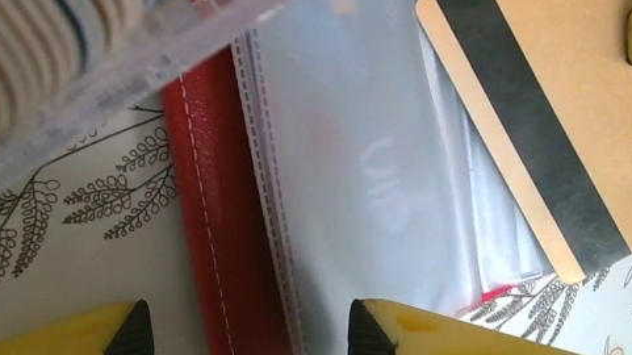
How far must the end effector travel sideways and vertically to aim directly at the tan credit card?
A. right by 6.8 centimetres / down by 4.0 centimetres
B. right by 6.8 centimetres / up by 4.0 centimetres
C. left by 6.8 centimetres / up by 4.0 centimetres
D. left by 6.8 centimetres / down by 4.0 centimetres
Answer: B. right by 6.8 centimetres / up by 4.0 centimetres
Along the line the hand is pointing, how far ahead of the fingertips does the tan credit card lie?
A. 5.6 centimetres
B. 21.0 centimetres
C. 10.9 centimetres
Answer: A. 5.6 centimetres
